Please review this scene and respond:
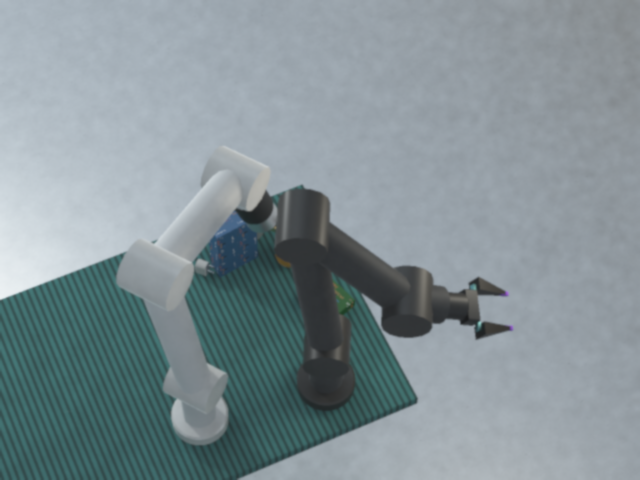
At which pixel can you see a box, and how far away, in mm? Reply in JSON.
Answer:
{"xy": [232, 245], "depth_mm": 3326}

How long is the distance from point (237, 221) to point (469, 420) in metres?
1.136

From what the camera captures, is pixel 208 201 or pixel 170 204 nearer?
pixel 208 201

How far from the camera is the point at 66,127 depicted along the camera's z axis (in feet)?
15.058

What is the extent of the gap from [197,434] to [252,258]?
1.453 feet

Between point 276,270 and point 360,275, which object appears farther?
point 276,270

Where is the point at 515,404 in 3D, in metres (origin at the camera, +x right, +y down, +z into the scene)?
(0.519, 0.437, 4.150)

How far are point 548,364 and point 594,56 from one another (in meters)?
1.062

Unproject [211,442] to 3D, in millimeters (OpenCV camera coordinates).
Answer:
(-222, 415, 3204)

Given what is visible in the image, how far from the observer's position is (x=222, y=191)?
2754mm

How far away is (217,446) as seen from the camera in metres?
3.205

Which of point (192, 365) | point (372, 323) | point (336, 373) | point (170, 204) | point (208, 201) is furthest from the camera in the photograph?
point (170, 204)

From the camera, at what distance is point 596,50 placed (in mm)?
4755

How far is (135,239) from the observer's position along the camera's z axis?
173.12 inches

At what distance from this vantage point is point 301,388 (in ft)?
10.614

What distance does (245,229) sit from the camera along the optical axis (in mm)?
3304

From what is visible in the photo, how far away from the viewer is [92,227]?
441.6cm

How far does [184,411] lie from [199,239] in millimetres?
606
